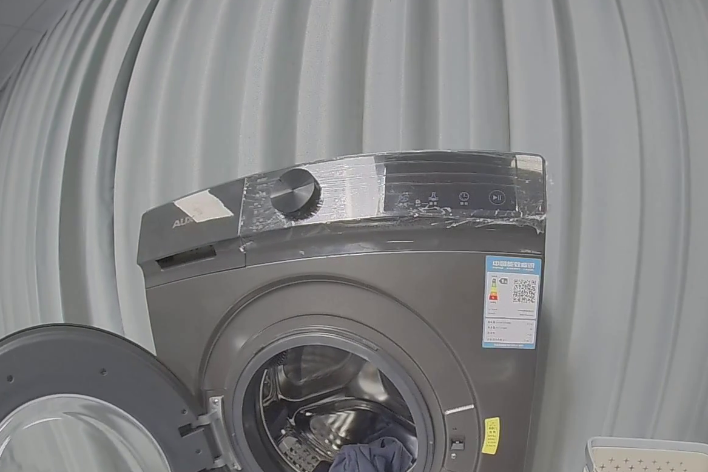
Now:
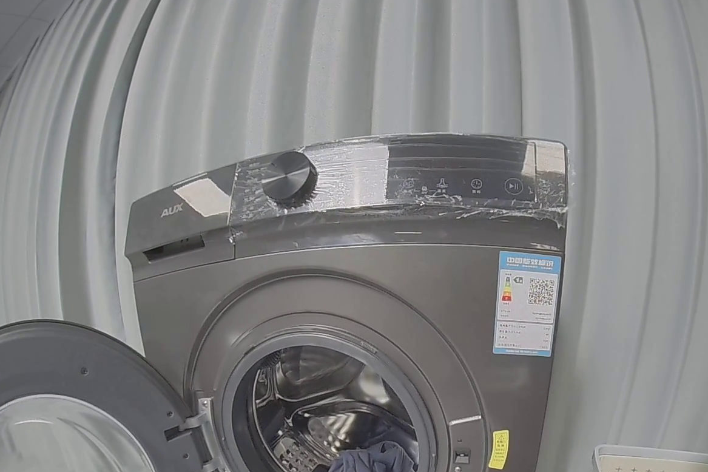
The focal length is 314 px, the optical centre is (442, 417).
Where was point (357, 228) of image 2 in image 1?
[358, 238]
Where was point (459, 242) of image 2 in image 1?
[450, 249]
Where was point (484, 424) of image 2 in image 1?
[476, 412]
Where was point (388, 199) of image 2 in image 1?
[385, 211]
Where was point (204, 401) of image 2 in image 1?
[215, 399]
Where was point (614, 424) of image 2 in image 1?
[604, 417]
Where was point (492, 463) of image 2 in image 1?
[485, 448]
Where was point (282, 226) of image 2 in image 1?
[289, 236]
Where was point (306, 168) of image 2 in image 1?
[311, 184]
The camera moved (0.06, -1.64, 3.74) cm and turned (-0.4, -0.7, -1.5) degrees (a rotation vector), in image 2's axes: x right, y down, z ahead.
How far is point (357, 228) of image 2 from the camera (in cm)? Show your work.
Same point in image 1: (358, 238)
Lens distortion: too large to triangulate
Depth by eye ≈ 29.5 cm
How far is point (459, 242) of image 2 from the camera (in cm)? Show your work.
Same point in image 1: (450, 249)
Lens distortion: too large to triangulate
Depth by eye ≈ 29.8 cm
